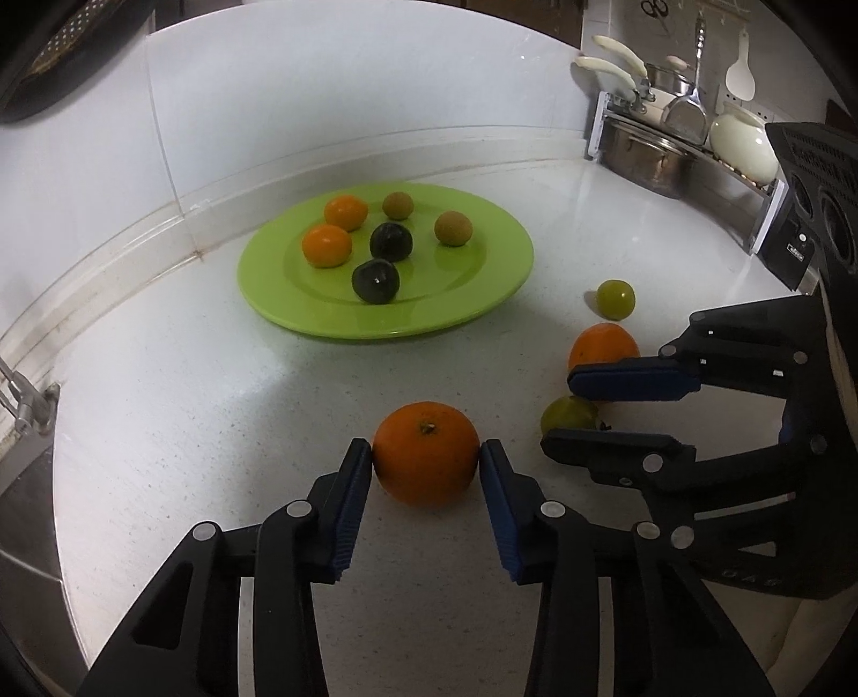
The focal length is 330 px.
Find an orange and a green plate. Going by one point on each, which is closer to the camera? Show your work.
Orange: pixel (427, 444), depth: about 10.9 cm
Green plate: pixel (448, 286), depth: about 20.9 cm
Comparison: 10.9 < 20.9
Closer: orange
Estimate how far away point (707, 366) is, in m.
0.095
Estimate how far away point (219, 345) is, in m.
0.183
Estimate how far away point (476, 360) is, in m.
0.178
